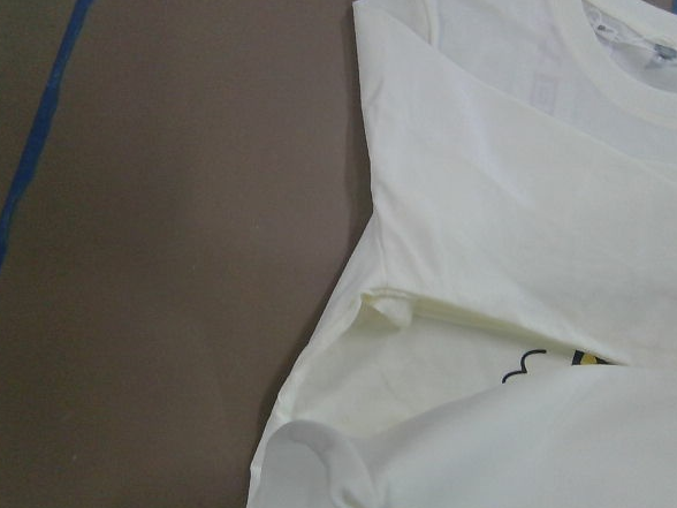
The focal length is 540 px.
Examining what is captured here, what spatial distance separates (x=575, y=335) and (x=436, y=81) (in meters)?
0.193

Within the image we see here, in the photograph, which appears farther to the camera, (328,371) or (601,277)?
(601,277)

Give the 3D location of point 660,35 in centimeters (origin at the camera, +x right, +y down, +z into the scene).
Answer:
(23.7, -16.1, 39.6)

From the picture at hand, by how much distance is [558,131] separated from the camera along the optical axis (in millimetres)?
372

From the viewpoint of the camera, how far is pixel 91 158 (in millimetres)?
322

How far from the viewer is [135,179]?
0.325m

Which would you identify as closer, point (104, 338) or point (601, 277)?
point (104, 338)

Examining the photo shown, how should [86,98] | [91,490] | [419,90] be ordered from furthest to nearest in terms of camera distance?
[419,90]
[86,98]
[91,490]

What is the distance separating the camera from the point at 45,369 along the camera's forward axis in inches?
12.05

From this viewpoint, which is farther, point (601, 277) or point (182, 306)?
point (601, 277)

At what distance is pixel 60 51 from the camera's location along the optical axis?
1.068 feet

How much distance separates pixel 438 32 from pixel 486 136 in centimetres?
7.8

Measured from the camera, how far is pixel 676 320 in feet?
1.225

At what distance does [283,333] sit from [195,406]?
6.7 cm

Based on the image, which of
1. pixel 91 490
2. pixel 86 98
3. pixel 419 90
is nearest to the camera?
pixel 91 490

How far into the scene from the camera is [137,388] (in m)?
0.313

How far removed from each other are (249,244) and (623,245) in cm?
25.5

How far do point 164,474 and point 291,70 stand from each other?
0.260 m

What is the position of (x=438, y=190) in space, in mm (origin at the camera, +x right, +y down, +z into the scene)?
(65, -42, 353)

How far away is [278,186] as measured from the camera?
1.114 feet

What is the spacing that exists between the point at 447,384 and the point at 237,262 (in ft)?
0.504

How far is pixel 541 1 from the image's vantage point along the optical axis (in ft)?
1.255

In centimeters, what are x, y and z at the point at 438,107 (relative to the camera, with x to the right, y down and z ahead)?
(6.7, -9.8, 36.0)
